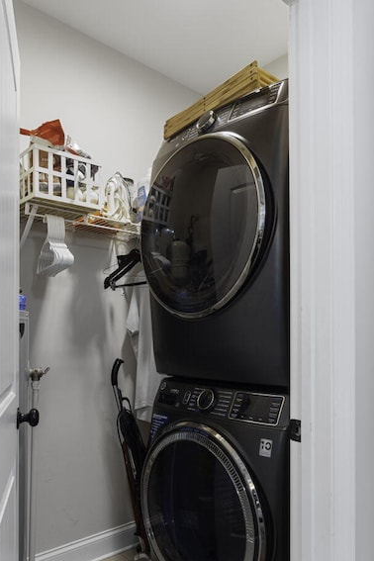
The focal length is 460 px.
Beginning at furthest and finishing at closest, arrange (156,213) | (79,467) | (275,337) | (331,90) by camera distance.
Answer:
(79,467) → (156,213) → (275,337) → (331,90)

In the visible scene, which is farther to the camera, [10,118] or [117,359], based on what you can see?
[117,359]

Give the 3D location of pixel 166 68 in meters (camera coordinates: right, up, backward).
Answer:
(-0.11, 1.24, -2.80)

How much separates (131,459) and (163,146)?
1427 mm

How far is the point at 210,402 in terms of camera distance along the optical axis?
156 cm

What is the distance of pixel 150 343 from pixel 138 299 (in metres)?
0.25

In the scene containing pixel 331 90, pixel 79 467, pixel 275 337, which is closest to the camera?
pixel 331 90

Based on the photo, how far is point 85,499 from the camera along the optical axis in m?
2.25

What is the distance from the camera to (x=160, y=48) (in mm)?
2615

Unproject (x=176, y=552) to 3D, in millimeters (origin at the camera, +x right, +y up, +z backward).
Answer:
(-36, -979, -1582)

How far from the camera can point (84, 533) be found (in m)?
2.23

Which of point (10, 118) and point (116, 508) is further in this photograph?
point (116, 508)

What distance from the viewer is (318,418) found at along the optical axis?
1.11 metres

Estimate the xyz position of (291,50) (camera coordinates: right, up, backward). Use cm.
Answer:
(28, 61, -125)

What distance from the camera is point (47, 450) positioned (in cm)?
216

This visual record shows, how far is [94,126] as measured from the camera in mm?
2518

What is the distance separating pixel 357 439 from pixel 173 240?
36.6 inches

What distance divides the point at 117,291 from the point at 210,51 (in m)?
1.44

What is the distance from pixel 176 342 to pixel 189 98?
193cm

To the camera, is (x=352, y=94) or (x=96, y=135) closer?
(x=352, y=94)

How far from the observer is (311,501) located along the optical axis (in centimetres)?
110

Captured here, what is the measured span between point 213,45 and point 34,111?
104 cm

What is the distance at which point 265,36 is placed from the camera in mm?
2488
